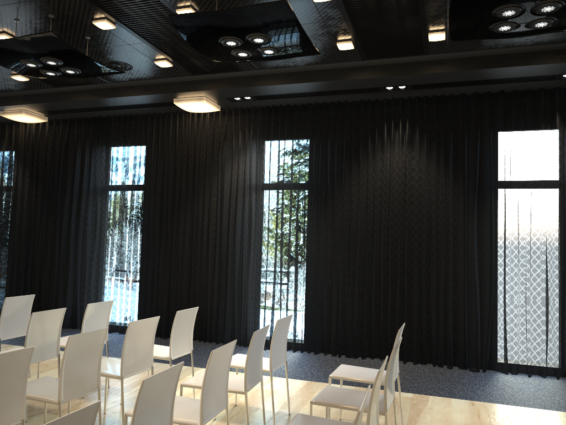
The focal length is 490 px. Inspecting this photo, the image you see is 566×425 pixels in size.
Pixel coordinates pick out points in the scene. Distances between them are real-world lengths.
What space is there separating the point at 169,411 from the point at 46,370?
371 centimetres

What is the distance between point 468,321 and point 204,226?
383cm

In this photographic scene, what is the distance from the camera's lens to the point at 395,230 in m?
6.50

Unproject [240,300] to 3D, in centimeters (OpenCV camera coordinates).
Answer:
(-60, 125, 696)

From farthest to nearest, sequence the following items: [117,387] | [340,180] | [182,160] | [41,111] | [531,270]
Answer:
[41,111]
[182,160]
[340,180]
[531,270]
[117,387]

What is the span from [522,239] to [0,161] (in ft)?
27.7

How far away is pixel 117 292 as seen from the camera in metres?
7.66

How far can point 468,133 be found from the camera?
6.28 meters

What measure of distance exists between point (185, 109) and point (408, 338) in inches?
176

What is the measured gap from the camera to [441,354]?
6.07m

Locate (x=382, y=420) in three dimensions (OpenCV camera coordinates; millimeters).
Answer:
(854, 1790, 4217)

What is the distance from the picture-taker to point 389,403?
3217 millimetres

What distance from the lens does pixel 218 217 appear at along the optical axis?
7207 millimetres

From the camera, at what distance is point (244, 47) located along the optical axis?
4427 millimetres

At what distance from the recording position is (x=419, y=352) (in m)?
6.27

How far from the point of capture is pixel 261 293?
6.90m

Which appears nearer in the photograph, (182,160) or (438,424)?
(438,424)

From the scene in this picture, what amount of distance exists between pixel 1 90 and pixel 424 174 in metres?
6.31

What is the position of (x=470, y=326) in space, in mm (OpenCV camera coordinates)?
(2295, 1396, 5996)

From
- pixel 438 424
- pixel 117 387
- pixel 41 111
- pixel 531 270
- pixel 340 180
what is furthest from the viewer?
pixel 41 111

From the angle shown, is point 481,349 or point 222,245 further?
point 222,245

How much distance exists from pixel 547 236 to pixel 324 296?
9.32 ft

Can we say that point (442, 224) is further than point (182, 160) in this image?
No
